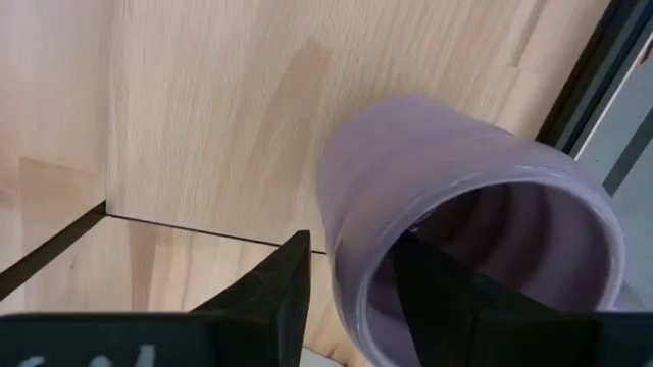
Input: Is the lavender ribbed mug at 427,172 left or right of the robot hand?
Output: Looks like right.
